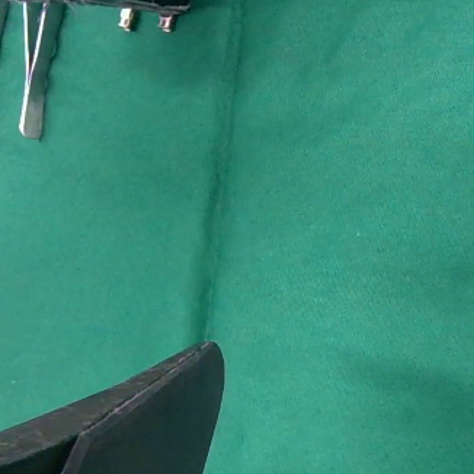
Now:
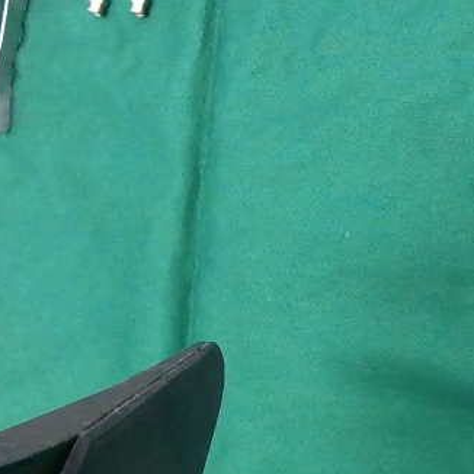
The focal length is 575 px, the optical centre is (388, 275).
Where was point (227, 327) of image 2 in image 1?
[244, 321]
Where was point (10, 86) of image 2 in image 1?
[44, 95]
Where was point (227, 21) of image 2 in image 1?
[248, 35]
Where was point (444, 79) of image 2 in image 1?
[450, 89]
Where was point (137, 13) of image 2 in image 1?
[164, 29]
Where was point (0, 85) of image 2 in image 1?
[34, 94]
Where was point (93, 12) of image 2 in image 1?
[123, 27]
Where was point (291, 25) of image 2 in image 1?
[308, 39]
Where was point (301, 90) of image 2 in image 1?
[317, 99]
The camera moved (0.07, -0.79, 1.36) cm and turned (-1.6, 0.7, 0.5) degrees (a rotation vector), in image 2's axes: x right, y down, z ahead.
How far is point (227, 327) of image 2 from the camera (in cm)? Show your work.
In image 1: (244, 321)
Lens distortion: small
Without the rotation = (244, 321) rotated by (1.6, -0.7, -0.5) degrees = (237, 306)
Parallax in y = 306 − 327 = -21 px
Pixels from centre = 306 − 275 = 31 px
Depth = (focal length × move down − pixels from centre × move ahead) / parallax = (575 × (-0.79) − 31 × 1.36) / (-21) = (-454.25 − 42.16) / (-21) = -496.41 / (-21) = 23.6 cm
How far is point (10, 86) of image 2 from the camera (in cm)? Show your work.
In image 1: (44, 95)
Lens distortion: too large to triangulate
Depth by eye ≈ 26.4 cm
